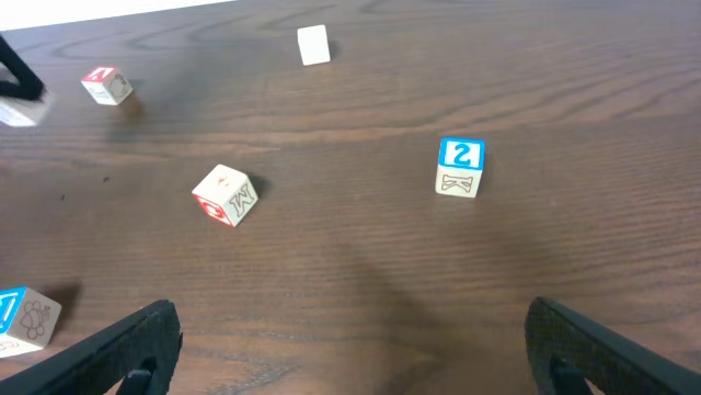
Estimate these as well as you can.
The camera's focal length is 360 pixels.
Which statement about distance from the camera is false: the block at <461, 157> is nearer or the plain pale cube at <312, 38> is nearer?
The plain pale cube is nearer.
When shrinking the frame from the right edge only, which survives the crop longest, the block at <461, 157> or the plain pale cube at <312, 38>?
The plain pale cube.
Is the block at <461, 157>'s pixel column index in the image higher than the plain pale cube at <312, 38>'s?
Yes.
